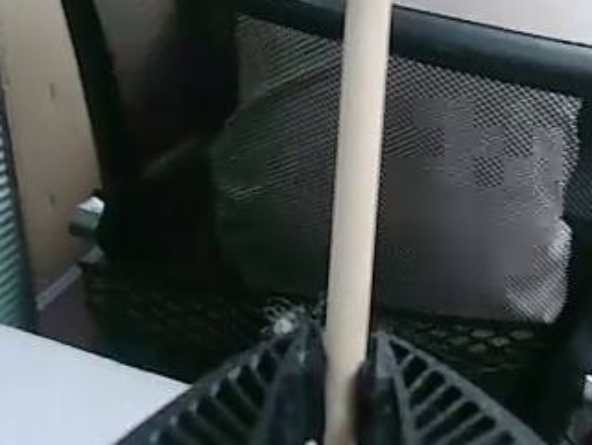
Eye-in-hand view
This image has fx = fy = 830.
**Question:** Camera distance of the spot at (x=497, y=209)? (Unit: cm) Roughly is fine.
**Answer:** roughly 60 centimetres

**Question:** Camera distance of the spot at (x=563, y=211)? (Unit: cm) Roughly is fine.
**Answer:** roughly 59 centimetres

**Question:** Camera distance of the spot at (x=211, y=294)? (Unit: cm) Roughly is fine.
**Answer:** roughly 75 centimetres

